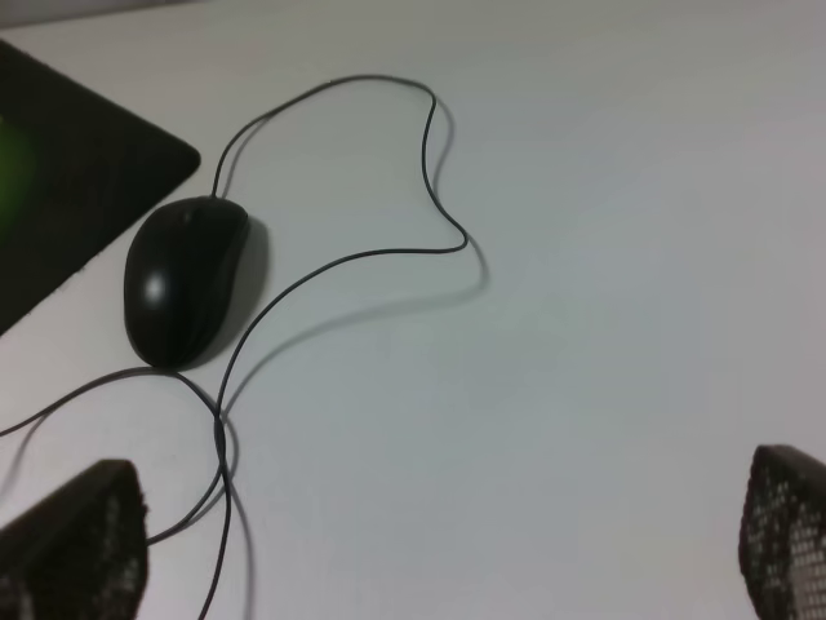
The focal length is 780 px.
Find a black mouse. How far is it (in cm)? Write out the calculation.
Position in the image: (185, 252)
Opposite edges: (125, 266), (231, 293)
Span in pixels = sqrt((231 - 125)^2 + (293 - 266)^2) = 109 px
Actual span: about 5.9 cm
Depth = focal length * actual span / span in pixels = 780 * 5.9 / 109 = 42.2 cm
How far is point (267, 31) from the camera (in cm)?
61.4
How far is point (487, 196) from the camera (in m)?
0.498
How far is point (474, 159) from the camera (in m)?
0.518
